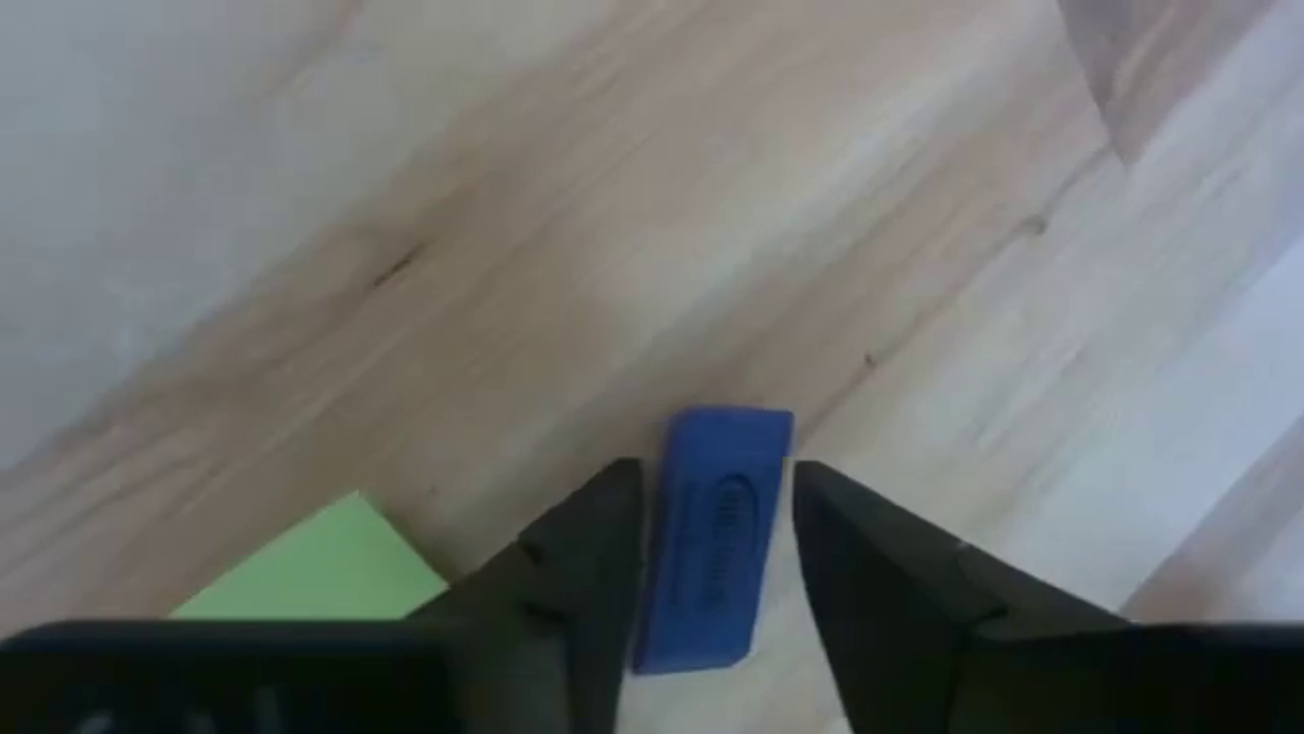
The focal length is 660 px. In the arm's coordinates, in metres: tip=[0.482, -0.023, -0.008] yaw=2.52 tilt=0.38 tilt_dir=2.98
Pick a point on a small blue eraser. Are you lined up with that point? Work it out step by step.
Small blue eraser: pixel (712, 508)
Where the gripper would land: (721, 485)
Gap right in the picture ≈ -0.005 m
Gap up in the picture ≈ -0.001 m
Picture right, in the arm's axes = (cos(yaw), sin(yaw)) = (cos(2.52), sin(2.52)) = (-0.813, 0.582)
Picture up, in the arm's axes = (-sin(yaw), cos(yaw)) = (-0.582, -0.813)
Move = gap right · picture right + gap up · picture up = -0.005 · (-0.813, 0.582) + (-0.001) · (-0.582, -0.813) = (0.005, -0.002) m
Goal = tip + move = (0.482, -0.023) + (0.005, -0.002) = (0.487, -0.025) m
Distance to move = √(0.005² + (-0.002)²) = 0.005 m
Lined up (within 0.02 m)? 0.005 < 0.02, so yes
